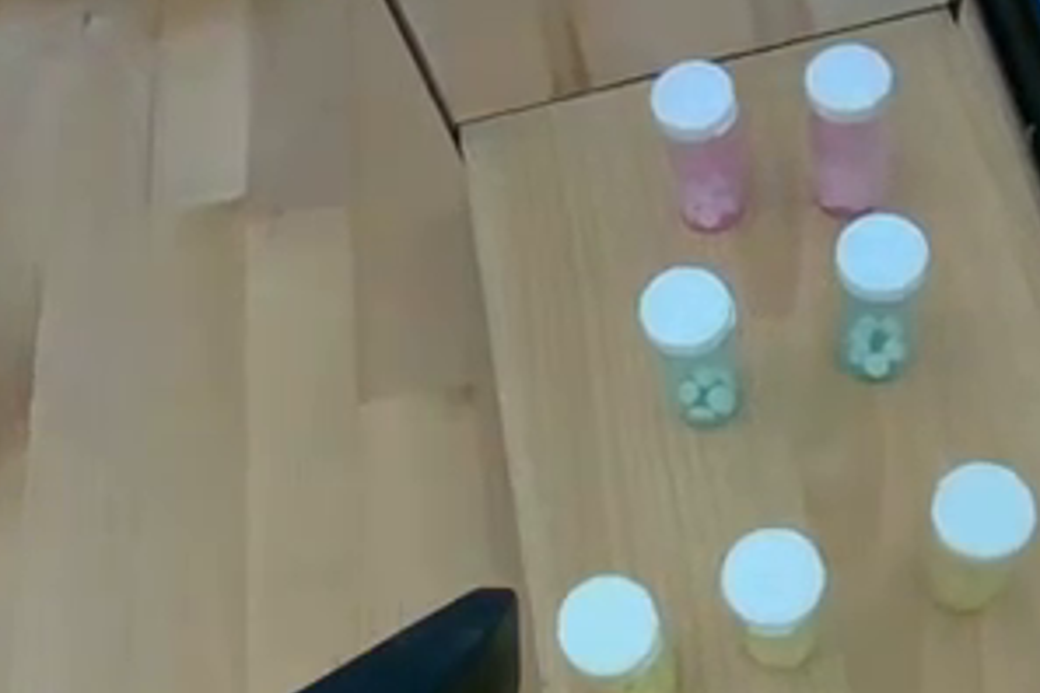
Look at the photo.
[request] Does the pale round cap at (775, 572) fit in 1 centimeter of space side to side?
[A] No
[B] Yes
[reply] [A] No
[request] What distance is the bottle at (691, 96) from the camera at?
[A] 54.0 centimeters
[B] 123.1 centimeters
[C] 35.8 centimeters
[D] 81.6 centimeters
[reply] [C] 35.8 centimeters
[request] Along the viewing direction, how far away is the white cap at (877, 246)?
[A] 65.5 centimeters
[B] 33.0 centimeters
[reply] [B] 33.0 centimeters
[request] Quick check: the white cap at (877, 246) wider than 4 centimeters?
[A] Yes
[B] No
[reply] [B] No
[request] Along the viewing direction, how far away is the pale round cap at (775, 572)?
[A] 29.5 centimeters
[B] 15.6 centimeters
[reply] [A] 29.5 centimeters
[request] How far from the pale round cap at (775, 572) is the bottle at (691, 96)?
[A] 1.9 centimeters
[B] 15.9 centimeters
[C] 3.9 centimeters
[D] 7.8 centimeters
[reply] [B] 15.9 centimeters
